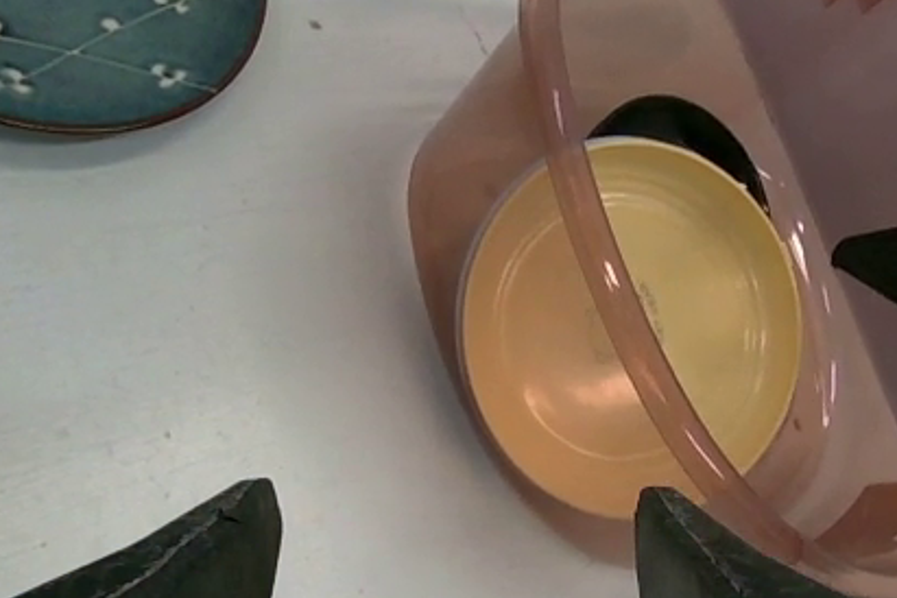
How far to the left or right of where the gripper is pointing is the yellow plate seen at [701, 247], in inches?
Estimate: 5.0 in right.
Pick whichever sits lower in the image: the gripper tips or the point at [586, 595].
The point at [586, 595] is lower in the image.
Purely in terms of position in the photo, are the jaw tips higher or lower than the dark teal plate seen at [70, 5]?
In the photo, the jaw tips appear lower than the dark teal plate seen at [70, 5].
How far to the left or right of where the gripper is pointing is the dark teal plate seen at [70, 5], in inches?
Estimate: 7.1 in left.
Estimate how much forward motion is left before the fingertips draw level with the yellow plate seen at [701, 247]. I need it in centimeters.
It's 29.7 cm.
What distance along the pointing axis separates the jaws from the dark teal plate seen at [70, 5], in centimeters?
Approx. 29.3 cm.
